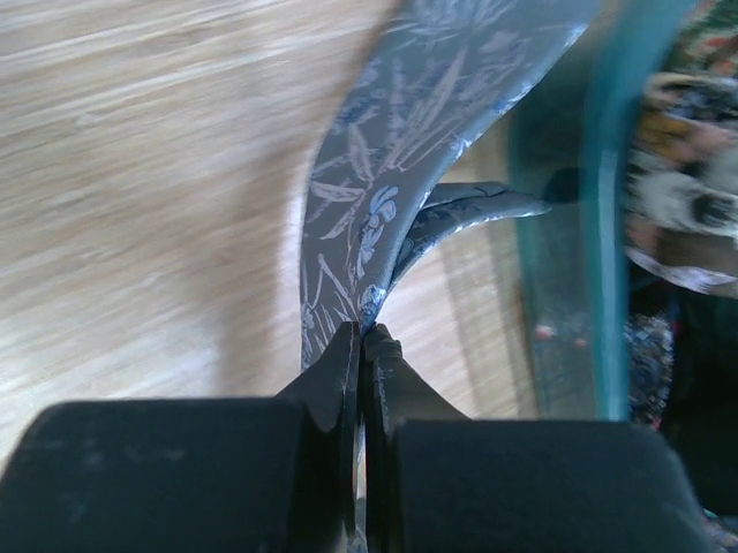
<question>Tell me if the point at (518, 383) is nearer to the camera than 18 centimetres.</question>
<answer>No</answer>
<question>Tell me if the point at (492, 375) is nearer to the camera than 20 centimetres.</question>
<answer>No</answer>
<question>Tell me if the point at (250, 403) is nearer to the camera than 2 centimetres.</question>
<answer>No</answer>
<question>Tell me if the point at (443, 279) is nearer to the camera than 40 centimetres.</question>
<answer>Yes</answer>
<question>Tell me if the point at (121, 139) is nearer to the camera than 9 centimetres.</question>
<answer>No</answer>
<question>Tell me if the point at (366, 362) is nearer to the camera than 4 centimetres.</question>
<answer>No</answer>
<question>What is the distance between the camera and the point at (315, 227)? Tell me briefly.</question>
<answer>About 17.7 centimetres.</answer>
<question>How far apart are the point at (121, 139) and the point at (366, 362) in real space, point to point? Answer in a sentence.</question>
<answer>It comes to 12.7 centimetres.</answer>
